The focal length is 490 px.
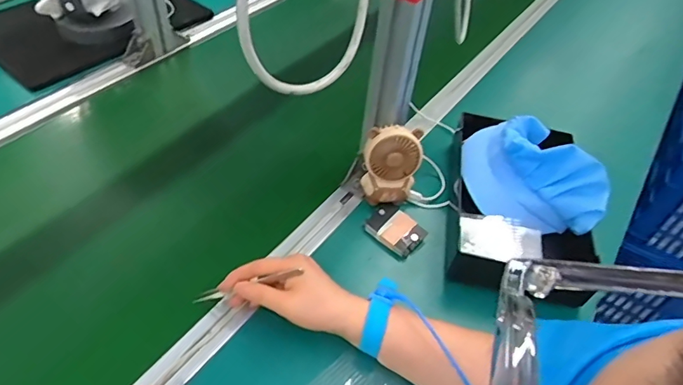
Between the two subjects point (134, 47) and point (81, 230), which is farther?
point (134, 47)

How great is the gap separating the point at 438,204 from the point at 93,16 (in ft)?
2.19

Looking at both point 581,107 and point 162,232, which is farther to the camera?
point 581,107

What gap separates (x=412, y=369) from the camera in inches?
19.01

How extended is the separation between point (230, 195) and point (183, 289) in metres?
0.17

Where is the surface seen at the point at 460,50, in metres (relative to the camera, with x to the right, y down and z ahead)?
(0.223, -0.266, 0.910)

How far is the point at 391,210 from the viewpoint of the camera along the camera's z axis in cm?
64.1

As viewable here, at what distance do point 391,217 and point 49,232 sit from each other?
19.77 inches

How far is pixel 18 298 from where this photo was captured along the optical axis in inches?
27.25

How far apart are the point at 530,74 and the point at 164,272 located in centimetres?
71.1

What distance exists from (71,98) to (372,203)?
491 millimetres

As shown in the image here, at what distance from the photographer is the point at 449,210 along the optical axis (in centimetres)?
66.1

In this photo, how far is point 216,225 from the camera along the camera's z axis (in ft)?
2.54

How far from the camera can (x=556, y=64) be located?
0.81 m

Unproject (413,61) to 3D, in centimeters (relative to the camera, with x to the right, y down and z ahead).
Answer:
(8.8, -16.0, 59.6)

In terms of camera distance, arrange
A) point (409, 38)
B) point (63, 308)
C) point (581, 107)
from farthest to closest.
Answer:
point (581, 107), point (63, 308), point (409, 38)

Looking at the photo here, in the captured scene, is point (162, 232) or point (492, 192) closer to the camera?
point (492, 192)

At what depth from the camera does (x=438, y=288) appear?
1.971ft

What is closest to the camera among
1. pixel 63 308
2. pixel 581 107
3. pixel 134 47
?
pixel 63 308

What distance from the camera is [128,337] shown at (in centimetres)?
74.1

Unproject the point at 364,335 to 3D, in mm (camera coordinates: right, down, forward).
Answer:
(23, 146, 498)

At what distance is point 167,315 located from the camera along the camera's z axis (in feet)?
2.51

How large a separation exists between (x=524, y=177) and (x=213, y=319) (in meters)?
0.42
